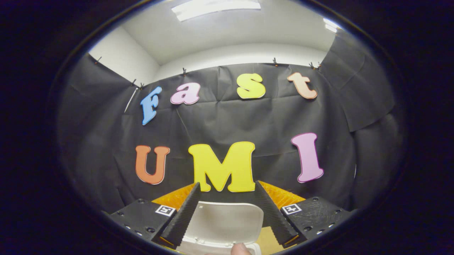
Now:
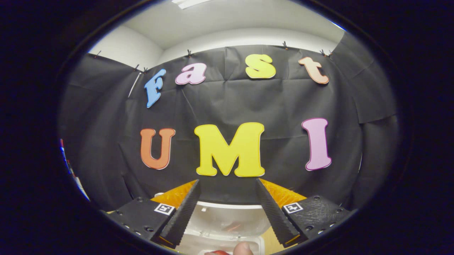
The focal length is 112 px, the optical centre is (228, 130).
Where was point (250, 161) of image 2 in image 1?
[242, 178]
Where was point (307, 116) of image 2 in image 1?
[296, 132]
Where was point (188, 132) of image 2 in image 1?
[182, 151]
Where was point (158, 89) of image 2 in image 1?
[154, 107]
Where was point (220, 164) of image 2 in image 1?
[213, 180]
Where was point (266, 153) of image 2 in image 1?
[258, 169]
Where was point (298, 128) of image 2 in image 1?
[287, 144]
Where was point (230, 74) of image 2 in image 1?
[222, 95]
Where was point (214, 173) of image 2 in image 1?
[208, 189]
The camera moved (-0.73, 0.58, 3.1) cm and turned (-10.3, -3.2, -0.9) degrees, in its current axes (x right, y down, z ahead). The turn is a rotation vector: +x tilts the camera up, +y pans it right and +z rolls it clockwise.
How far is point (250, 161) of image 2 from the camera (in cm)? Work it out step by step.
In image 1: (242, 178)
Lens distortion: too large to triangulate
Estimated depth ≈ 51.6 cm
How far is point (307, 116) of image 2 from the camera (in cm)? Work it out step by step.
In image 1: (296, 132)
Lens distortion: too large to triangulate
Estimated depth ≈ 48.4 cm
